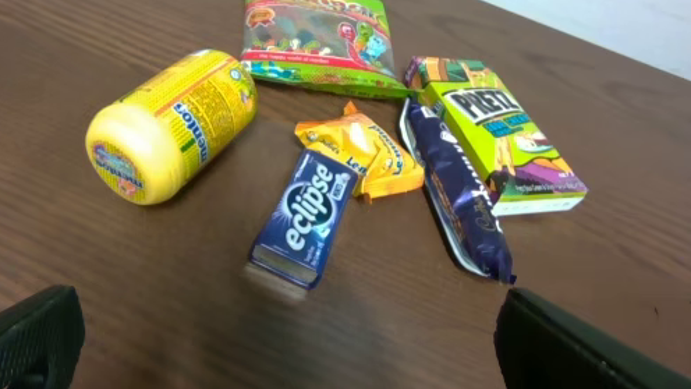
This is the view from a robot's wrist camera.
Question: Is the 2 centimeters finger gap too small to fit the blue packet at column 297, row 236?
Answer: yes

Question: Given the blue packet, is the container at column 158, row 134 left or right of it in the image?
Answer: left

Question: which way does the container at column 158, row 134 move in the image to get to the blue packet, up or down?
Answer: down

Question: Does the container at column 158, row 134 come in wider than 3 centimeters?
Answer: yes

